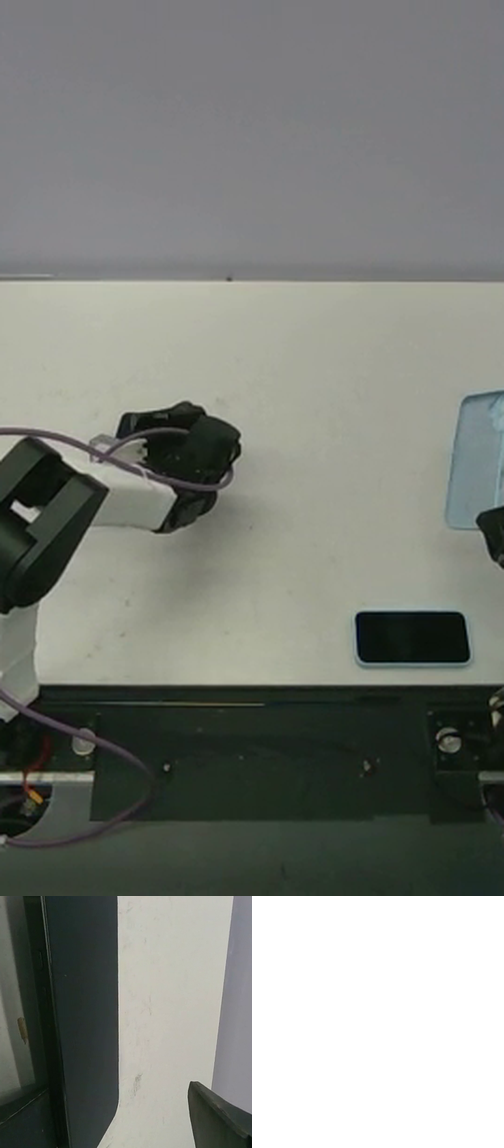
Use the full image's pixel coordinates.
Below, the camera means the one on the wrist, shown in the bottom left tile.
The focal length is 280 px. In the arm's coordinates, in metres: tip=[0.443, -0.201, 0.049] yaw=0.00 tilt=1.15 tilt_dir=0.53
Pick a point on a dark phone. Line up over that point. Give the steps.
Dark phone: pixel (83, 1022)
Going straight down, the gripper lands at: (98, 1077)
Error right in the picture ≈ -0.014 m
Error up in the picture ≈ 0.037 m
Picture right, in the arm's axes = (cos(yaw), sin(yaw)) = (cos(0.00), sin(0.00)) = (1.000, 0.000)
Picture up, in the arm's axes = (-sin(yaw), cos(yaw)) = (0.000, 1.000)
Move = error right × picture right + error up × picture up = -0.014 × (1.000, 0.000) + 0.037 × (0.000, 1.000) = (-0.014, 0.037) m
Goal = tip + move = (0.443, -0.201) + (-0.014, 0.037) = (0.429, -0.164) m
Distance to move = √((-0.014)² + 0.037²) = 0.040 m
Already lined up (within 0.02 m)? 0.040 ≥ 0.02, so no
